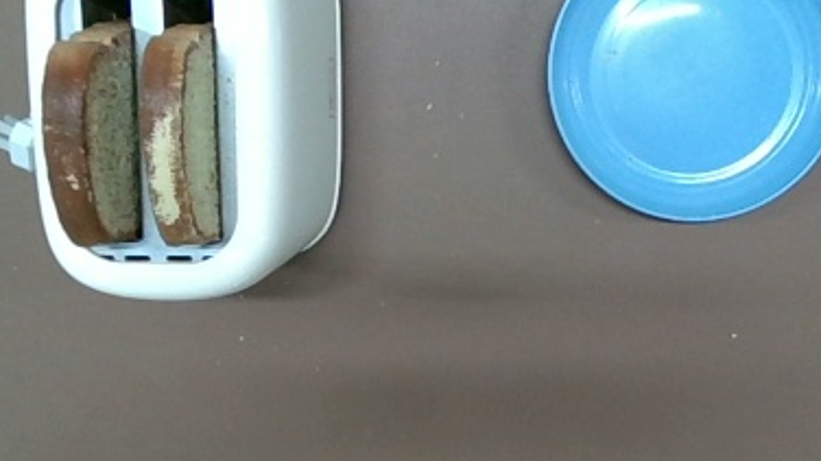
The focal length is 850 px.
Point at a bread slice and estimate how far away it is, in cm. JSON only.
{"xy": [88, 75], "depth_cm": 37.7}
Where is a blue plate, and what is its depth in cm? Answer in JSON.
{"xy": [699, 38], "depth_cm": 56.2}
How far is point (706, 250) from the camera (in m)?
0.592
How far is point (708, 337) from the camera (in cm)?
60.1
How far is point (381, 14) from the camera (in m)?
0.570
